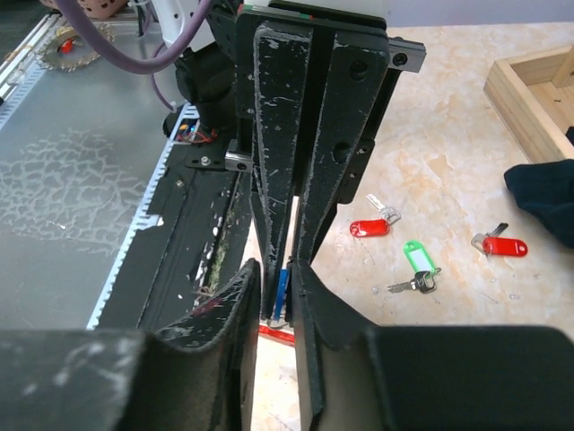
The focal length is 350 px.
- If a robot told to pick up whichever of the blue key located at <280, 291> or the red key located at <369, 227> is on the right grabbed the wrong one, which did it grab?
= the blue key
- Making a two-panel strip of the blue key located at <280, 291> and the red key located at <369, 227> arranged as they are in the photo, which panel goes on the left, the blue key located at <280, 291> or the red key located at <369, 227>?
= the blue key
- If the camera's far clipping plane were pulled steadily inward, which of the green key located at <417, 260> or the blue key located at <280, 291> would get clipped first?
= the green key
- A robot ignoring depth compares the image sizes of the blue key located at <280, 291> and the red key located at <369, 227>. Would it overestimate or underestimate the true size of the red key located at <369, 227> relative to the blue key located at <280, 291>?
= underestimate
